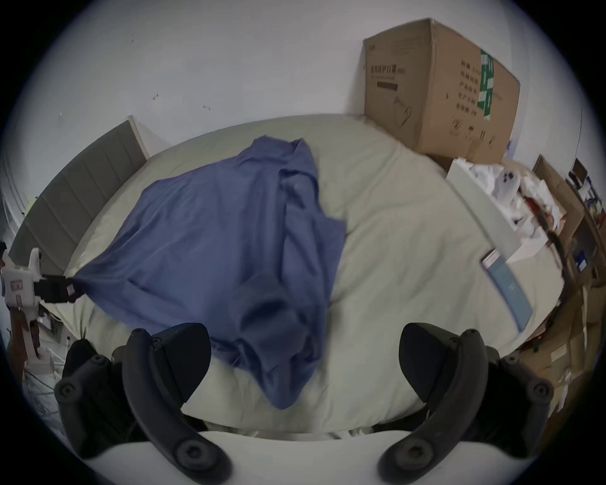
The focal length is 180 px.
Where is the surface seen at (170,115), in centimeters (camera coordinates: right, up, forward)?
(-83.5, 80.3, 72.9)

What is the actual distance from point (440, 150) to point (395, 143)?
0.692ft

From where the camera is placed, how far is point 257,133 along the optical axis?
0.53 metres

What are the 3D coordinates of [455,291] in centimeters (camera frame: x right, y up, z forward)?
(19.9, -6.3, 17.2)

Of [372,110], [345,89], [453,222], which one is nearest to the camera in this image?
[453,222]

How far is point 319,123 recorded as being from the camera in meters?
0.56

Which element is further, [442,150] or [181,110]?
[181,110]

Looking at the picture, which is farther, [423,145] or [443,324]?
[423,145]

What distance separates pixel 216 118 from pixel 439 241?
120.3cm

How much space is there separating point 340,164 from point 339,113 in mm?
518

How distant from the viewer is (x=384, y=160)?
36.4cm

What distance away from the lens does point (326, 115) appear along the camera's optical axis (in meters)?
0.65

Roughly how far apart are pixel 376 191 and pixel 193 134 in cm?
117.4

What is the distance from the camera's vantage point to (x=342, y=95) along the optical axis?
30.76 inches

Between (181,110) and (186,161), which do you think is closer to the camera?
(186,161)

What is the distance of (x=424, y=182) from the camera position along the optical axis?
0.31 metres

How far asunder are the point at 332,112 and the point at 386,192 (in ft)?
2.27

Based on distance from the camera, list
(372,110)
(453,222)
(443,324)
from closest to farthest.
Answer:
(443,324) → (453,222) → (372,110)

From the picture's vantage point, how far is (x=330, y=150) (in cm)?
40.0

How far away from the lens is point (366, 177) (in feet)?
1.05

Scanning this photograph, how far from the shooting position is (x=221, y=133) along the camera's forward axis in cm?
60.4

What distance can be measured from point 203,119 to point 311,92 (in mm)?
663

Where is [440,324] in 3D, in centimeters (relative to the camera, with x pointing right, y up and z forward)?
(15.9, -9.4, 15.3)
